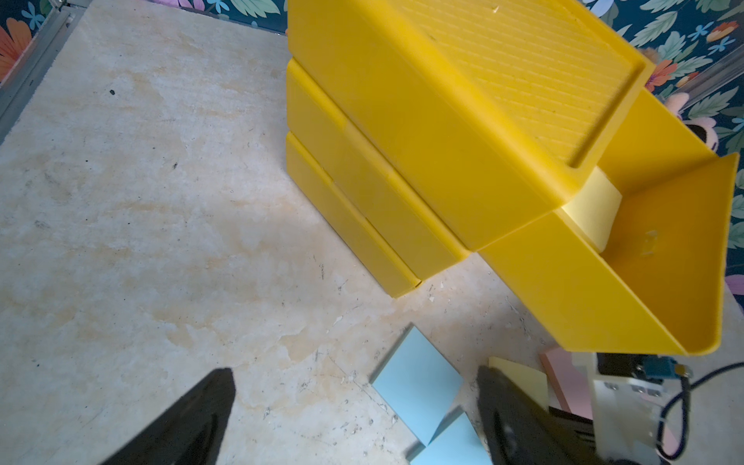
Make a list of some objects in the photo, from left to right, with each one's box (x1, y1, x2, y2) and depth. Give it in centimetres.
1. yellow plastic drawer cabinet: [286, 133, 420, 297], 27.1 cm
2. yellow plastic drawer cabinet: [287, 60, 469, 280], 20.8 cm
3. yellow plastic drawer cabinet: [289, 0, 653, 251], 12.4 cm
4. light blue square block: [372, 327, 463, 445], 27.5 cm
5. pale yellow block: [562, 167, 622, 252], 21.6 cm

